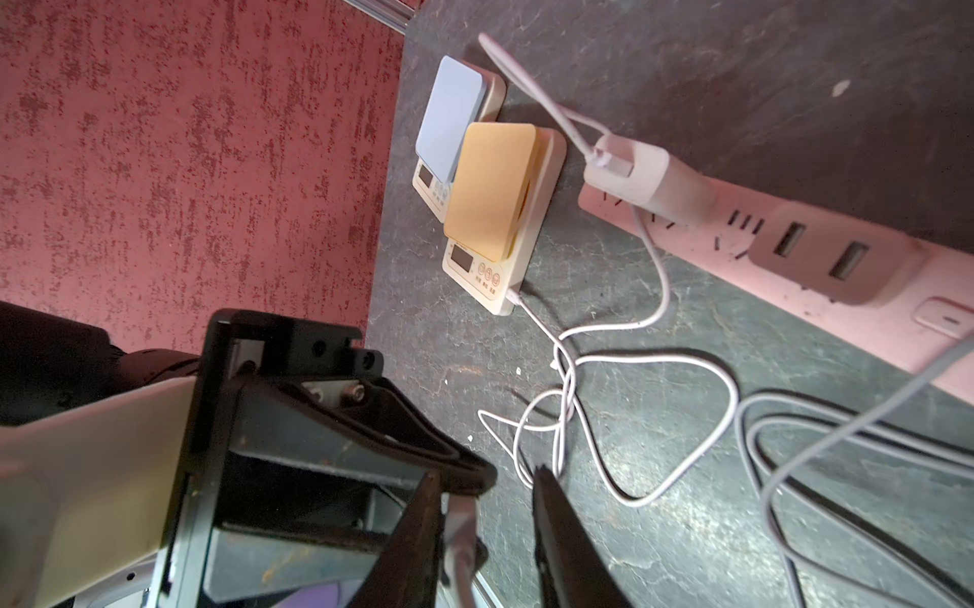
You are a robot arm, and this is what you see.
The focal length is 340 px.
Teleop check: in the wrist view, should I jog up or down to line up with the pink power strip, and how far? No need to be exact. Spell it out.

sixteen millimetres up

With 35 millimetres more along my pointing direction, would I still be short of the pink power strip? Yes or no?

yes

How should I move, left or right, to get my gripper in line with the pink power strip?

right

